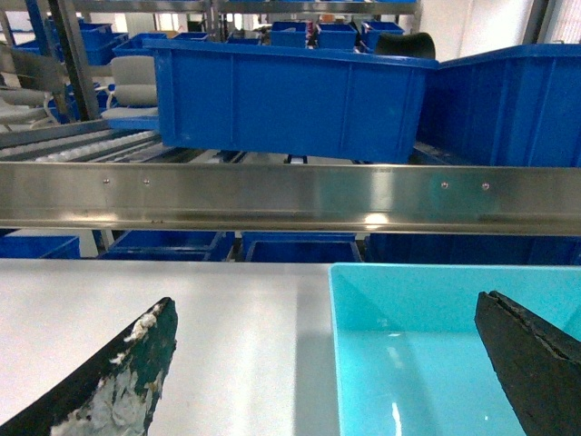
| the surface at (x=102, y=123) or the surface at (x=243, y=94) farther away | The surface at (x=102, y=123). |
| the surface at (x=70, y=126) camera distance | 103.3 centimetres. |
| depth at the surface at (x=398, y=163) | 65.1 centimetres. |
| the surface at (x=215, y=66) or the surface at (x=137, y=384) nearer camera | The surface at (x=137, y=384). |
